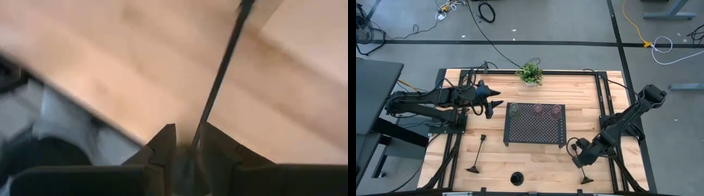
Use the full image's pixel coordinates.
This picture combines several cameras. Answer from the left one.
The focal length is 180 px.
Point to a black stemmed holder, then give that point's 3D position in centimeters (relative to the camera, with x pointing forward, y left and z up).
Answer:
(220, 76), at (16.1, -4.5, 2.1)

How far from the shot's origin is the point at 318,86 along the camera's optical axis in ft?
0.44

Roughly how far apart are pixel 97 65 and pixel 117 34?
0.06 m

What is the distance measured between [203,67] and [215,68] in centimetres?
1.0

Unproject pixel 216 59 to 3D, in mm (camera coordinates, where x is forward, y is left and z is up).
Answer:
(154, -40, 35)

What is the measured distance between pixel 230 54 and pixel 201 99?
2.16 inches

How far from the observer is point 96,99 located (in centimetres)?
25.1

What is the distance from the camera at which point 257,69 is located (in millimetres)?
145

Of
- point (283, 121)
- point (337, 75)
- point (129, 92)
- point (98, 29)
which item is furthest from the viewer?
point (129, 92)

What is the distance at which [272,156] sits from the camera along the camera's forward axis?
182mm

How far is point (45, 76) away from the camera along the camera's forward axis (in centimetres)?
27.3

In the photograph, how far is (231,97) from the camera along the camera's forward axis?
0.17m

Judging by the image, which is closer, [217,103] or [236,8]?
[236,8]

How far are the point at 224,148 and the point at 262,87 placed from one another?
102mm

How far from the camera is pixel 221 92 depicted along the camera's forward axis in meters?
0.17

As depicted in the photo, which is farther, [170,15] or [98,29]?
[98,29]

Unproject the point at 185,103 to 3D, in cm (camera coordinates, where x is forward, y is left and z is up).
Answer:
(19.3, -1.5, -0.4)

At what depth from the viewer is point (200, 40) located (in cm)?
15.2
